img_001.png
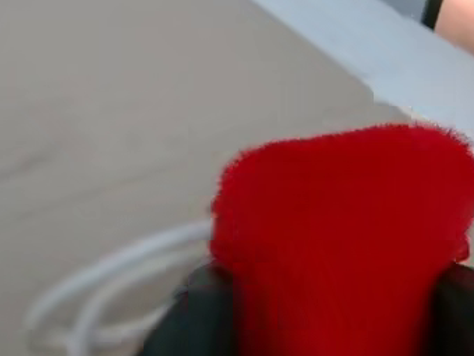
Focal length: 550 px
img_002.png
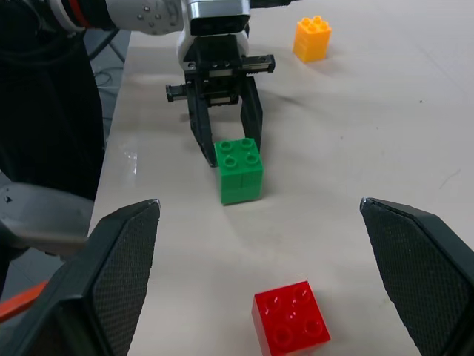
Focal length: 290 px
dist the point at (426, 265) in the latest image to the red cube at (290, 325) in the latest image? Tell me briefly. Close to 0.091 m.
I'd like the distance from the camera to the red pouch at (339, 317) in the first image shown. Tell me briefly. 0.072 m from the camera.
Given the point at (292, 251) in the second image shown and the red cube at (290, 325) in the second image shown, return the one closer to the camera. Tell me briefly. The red cube at (290, 325) in the second image shown, I think.
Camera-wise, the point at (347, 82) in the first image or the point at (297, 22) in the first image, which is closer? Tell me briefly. The point at (347, 82) in the first image, by the look of it.
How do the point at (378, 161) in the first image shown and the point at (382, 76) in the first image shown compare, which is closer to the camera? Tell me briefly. Looks like the point at (378, 161) in the first image shown.
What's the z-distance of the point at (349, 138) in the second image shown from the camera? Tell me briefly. Maybe 0.268 m.
